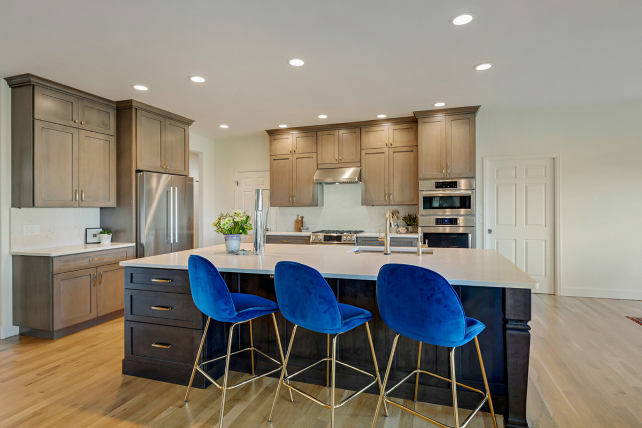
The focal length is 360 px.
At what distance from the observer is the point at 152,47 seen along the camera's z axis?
2.93 metres

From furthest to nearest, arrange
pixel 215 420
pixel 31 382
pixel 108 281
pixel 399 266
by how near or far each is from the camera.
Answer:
pixel 108 281 > pixel 31 382 > pixel 215 420 > pixel 399 266

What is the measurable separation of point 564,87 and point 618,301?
2.81m

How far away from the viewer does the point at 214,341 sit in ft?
8.36

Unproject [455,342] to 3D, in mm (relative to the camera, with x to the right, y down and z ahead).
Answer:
(623, 596, 1668)

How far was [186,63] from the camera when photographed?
3.26 metres

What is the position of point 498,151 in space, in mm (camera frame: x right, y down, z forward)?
(2535, -896, 5129)

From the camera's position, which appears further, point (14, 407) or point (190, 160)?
point (190, 160)

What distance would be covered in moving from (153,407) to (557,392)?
103 inches

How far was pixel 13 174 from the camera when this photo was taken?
359cm

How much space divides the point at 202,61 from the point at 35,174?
6.60 ft

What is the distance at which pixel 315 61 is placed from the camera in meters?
3.23

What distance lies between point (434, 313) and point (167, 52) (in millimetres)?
2904

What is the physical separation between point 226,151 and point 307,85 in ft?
10.8

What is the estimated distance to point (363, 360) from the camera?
7.78 feet

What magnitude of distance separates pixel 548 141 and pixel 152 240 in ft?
17.7

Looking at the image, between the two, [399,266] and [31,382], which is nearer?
[399,266]

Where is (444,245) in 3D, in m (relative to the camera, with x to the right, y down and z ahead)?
(1.68, 0.43, 4.90)

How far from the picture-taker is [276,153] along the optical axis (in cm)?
594

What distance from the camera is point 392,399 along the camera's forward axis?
2293mm

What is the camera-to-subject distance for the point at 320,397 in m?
2.32

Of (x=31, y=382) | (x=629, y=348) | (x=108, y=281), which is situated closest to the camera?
(x=31, y=382)

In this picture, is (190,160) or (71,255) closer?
(71,255)
